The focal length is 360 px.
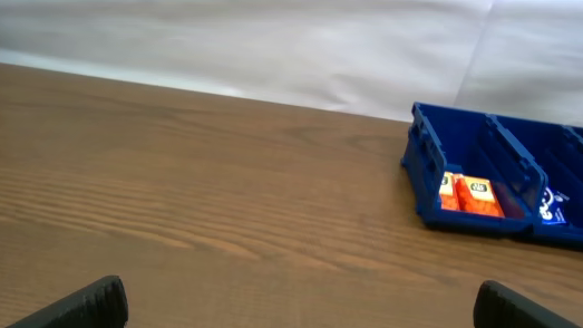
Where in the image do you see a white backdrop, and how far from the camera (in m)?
(278, 34), 0.547 m

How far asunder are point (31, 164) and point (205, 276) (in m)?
0.25

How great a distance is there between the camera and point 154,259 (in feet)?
1.00

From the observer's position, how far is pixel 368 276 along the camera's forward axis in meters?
0.32

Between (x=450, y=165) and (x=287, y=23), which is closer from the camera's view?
(x=450, y=165)

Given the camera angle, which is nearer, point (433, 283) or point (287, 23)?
point (433, 283)

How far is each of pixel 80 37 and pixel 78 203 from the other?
37.4 centimetres

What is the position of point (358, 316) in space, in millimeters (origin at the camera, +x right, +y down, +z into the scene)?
(52, 119, 280)

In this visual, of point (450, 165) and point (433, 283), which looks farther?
point (450, 165)

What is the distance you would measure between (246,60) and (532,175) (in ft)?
1.37

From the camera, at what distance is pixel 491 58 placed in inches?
20.59

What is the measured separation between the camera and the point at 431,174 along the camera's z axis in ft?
1.23

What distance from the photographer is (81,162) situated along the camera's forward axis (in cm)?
40.8

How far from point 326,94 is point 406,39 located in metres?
0.14

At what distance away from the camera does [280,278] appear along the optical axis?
304 millimetres

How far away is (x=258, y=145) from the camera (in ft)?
1.60

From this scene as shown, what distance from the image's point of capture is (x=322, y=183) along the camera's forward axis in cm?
43.0

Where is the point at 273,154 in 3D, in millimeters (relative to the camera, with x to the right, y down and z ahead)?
(-23, -12, 472)
